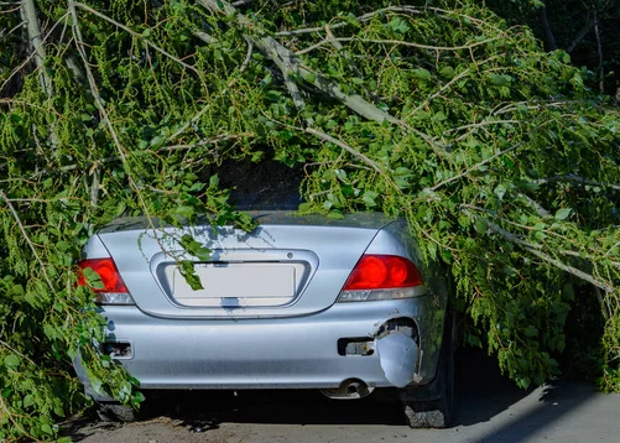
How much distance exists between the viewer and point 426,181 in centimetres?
1063

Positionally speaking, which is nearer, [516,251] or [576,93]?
[516,251]

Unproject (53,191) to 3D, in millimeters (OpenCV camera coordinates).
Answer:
(-1305, -154, 11117)

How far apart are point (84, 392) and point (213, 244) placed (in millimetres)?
1390

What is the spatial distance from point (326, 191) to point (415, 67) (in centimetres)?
221

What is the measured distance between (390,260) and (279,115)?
5.46 feet

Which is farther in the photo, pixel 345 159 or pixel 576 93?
pixel 576 93

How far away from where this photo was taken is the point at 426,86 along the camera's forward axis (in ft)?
39.5

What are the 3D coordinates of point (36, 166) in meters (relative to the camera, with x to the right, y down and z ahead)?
(-1.45, -0.29, 11.54)

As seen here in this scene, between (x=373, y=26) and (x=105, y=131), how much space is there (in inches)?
79.7

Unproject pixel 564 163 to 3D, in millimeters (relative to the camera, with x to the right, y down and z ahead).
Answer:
(1356, -306, 11594)

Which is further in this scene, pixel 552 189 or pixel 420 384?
pixel 552 189

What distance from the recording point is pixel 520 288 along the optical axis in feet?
35.9

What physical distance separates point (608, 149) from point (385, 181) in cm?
179

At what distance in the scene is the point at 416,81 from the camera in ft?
39.4

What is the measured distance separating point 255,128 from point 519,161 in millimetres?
1326

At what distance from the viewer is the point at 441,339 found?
10235 millimetres

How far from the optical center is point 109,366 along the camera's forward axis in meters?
9.90

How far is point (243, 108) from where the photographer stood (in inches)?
433

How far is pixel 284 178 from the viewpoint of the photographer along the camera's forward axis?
11127 mm

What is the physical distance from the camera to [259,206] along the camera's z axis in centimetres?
1060
